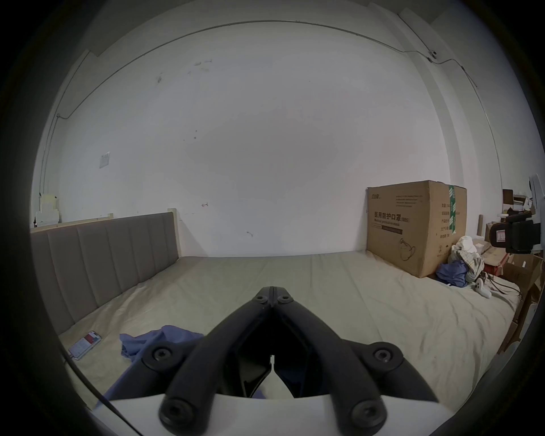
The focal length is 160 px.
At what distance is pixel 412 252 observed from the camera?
2.123 ft

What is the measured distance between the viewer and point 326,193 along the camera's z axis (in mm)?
1137

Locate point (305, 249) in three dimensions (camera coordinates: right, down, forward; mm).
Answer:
(245, 230, 1173)

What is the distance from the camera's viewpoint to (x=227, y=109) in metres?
1.064

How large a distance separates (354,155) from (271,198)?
74.7cm

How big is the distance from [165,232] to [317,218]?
1099 millimetres

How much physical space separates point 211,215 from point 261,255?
18.84 inches

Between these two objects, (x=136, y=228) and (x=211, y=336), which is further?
(x=136, y=228)

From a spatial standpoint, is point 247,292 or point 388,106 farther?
point 388,106

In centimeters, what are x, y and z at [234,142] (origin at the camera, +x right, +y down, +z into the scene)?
(-28.7, -56.5, 109.5)

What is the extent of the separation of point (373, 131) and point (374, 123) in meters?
0.093

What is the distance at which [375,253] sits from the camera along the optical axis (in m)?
1.025

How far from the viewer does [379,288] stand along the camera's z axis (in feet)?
1.875

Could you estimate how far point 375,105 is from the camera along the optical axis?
3.428ft

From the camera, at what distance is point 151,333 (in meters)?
0.305

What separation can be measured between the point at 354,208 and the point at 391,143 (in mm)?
742

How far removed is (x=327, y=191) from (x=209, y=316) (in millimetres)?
1065

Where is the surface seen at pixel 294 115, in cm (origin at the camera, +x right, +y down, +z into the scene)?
(16.5, -79.2, 107.4)

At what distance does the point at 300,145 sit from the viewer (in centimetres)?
110.0

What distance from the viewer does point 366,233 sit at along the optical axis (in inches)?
46.05

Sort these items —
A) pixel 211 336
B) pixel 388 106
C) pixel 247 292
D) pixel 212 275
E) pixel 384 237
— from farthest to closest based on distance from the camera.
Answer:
pixel 388 106 > pixel 384 237 > pixel 212 275 > pixel 247 292 > pixel 211 336

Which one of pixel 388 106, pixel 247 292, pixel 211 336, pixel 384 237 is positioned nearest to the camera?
pixel 211 336
